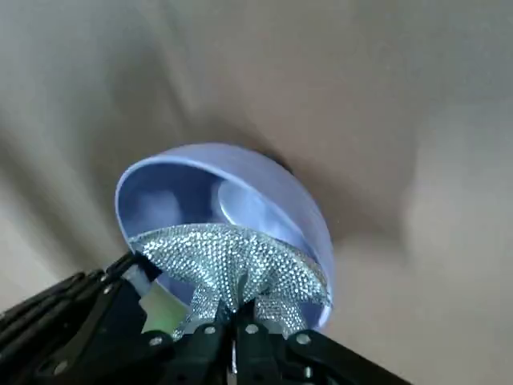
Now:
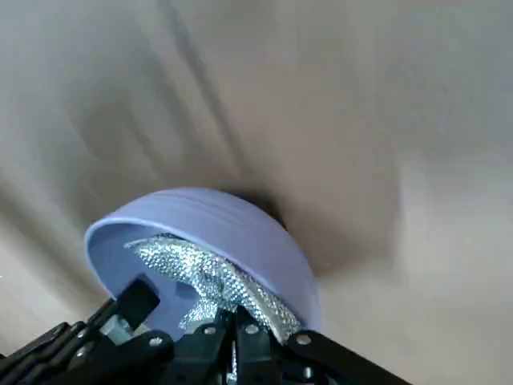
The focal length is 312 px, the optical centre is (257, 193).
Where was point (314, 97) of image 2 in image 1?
[344, 56]
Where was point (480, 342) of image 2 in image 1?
[472, 309]
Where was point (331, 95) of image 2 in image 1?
[360, 55]
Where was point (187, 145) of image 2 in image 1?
[214, 103]
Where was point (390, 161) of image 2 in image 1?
[408, 122]
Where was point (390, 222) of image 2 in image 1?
[401, 184]
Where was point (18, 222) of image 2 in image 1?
[25, 184]
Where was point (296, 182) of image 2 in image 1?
[316, 142]
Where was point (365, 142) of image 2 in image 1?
[386, 102]
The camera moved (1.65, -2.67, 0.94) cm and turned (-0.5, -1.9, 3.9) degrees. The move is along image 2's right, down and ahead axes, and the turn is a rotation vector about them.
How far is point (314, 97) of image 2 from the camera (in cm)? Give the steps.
Match in image 1: (344, 56)
Lens distortion: small
Without the rotation = (344, 56) rotated by (0.5, 1.9, -3.9) degrees = (346, 45)
Parallax in y = 45 - 97 = -52 px
Pixels from centre = 45 - 193 = -148 px
Depth = (focal length * move down - pixels from centre * move ahead) / parallax = (312 * (-2.67) - (-148) * 0.94) / (-52) = (-833.04 - (-139.12)) / (-52) = -693.92 / (-52) = 13.3 cm
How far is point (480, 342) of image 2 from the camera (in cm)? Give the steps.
Match in image 1: (472, 309)
Lens distortion: small
Without the rotation = (472, 309) rotated by (0.5, 1.9, -3.9) degrees = (494, 293)
Parallax in y = 293 - 342 = -49 px
Pixels from centre = 293 - 193 = 100 px
Depth = (focal length * move down - pixels from centre * move ahead) / parallax = (312 * (-2.67) - 100 * 0.94) / (-49) = (-833.04 - 94) / (-49) = -927.04 / (-49) = 18.9 cm
